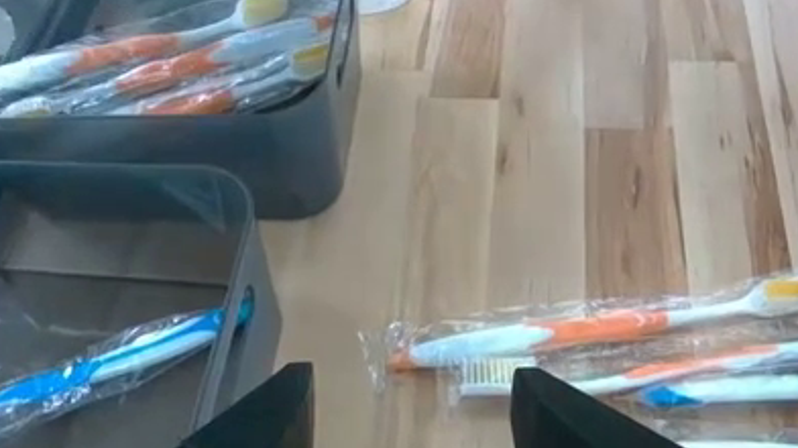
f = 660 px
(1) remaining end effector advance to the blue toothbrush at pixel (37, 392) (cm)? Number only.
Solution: 15.6
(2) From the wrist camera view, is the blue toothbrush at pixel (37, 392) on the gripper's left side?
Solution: Yes.
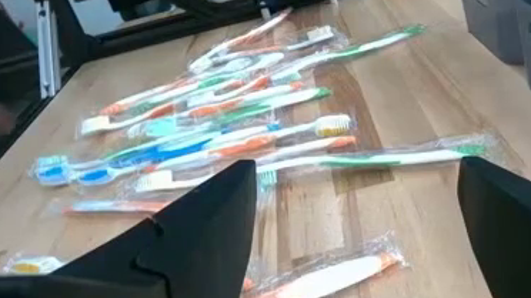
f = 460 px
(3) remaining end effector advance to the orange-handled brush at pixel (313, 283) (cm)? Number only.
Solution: 11.3
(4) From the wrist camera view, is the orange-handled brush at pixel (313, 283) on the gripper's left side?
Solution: Yes.
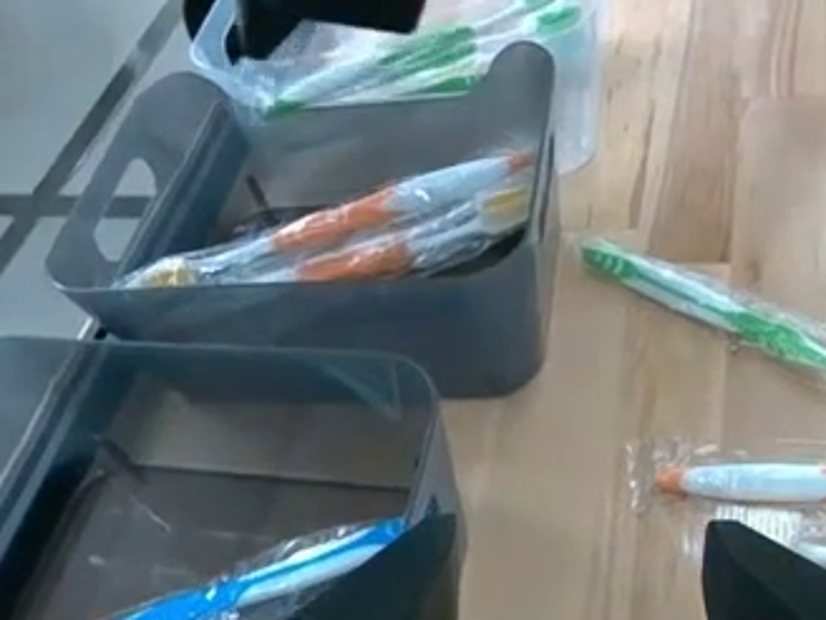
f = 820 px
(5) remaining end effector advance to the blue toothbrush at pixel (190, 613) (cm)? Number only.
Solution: 16.4
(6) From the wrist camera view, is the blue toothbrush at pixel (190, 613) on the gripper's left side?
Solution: Yes.
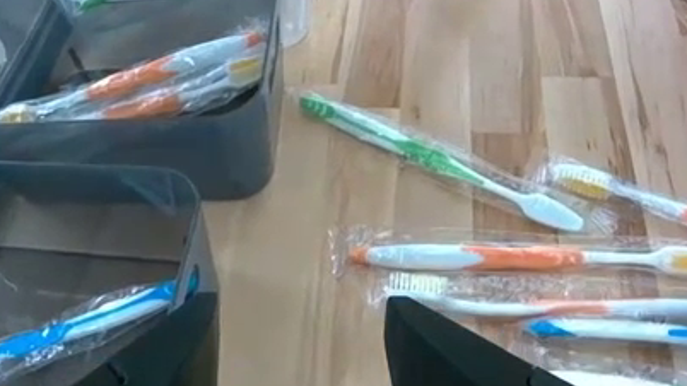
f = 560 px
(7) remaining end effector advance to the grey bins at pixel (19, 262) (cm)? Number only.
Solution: 23.0
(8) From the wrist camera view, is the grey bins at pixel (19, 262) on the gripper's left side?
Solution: Yes.
